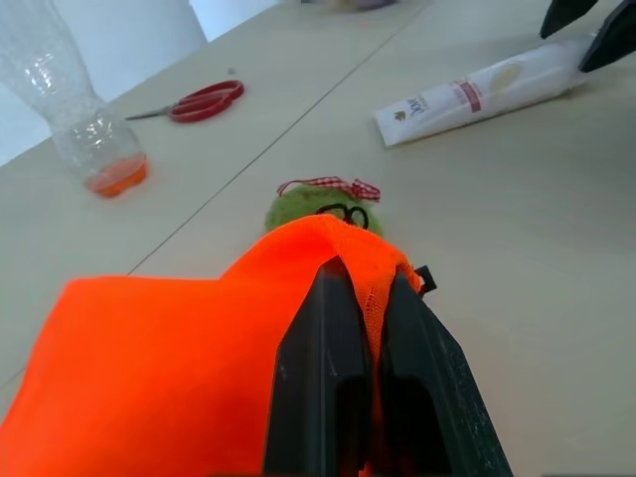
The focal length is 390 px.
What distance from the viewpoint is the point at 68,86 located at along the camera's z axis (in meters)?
0.296

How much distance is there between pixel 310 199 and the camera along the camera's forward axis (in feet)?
0.731

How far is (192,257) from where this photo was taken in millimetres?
250

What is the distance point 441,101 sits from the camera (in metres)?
0.283

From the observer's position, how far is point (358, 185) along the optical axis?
0.727 feet

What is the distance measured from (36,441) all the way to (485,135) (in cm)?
29.1

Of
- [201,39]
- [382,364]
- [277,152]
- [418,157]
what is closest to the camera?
[382,364]

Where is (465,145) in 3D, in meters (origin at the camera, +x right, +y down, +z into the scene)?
(0.098, -0.063, 0.259)

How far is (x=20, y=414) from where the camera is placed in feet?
0.555

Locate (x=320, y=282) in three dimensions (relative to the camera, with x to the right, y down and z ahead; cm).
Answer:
(0.0, 0.8, 7.7)

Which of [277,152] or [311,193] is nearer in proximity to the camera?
[311,193]

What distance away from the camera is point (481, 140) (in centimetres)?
25.8

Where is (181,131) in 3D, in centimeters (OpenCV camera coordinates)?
(-14.6, -11.7, 41.9)

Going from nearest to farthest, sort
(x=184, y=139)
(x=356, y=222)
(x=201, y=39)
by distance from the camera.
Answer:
(x=356, y=222), (x=184, y=139), (x=201, y=39)

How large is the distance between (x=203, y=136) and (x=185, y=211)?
0.417 feet

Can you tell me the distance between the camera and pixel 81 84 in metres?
0.302

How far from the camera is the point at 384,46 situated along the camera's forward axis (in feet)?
1.465

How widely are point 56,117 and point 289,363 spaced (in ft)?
1.092

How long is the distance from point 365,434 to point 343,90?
36.2 centimetres

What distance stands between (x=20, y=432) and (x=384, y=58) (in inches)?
16.65

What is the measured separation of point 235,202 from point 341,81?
19.8cm

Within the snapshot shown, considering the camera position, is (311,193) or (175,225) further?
(175,225)

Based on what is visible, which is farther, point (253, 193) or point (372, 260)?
point (253, 193)
